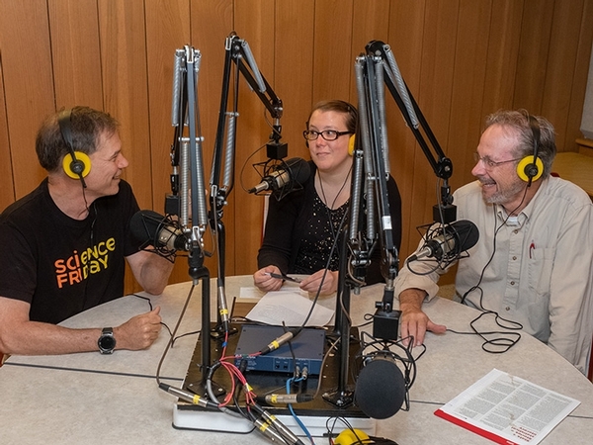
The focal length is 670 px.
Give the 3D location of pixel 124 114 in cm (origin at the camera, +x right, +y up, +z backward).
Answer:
(-74, 47, -291)

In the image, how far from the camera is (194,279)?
4.97 ft

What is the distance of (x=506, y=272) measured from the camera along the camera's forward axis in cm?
236

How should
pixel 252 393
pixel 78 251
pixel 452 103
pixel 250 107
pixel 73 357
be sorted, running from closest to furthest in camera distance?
1. pixel 252 393
2. pixel 73 357
3. pixel 78 251
4. pixel 250 107
5. pixel 452 103

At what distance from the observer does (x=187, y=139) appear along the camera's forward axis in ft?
4.86

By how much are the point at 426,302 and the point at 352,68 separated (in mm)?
1602

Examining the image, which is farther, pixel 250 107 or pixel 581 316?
pixel 250 107

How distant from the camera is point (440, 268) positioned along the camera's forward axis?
1.94 m

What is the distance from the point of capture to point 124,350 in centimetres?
187

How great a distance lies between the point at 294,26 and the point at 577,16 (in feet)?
6.46

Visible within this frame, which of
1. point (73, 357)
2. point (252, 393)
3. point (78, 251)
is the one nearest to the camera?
point (252, 393)

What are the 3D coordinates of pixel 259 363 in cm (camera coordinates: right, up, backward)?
(-9, -34, -163)

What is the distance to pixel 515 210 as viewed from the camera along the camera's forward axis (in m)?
2.35

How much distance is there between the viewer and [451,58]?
3.77 m

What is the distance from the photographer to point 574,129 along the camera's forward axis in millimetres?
4352

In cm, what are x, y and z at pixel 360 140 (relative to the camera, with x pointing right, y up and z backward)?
(14, 18, -151)

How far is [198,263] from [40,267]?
83cm

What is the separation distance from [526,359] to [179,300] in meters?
1.09

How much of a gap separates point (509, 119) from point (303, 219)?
2.78ft

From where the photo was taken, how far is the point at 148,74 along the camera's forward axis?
2.92 m

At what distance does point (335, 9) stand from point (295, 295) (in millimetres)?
1740

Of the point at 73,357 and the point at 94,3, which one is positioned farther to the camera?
the point at 94,3

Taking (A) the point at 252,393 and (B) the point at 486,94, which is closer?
(A) the point at 252,393
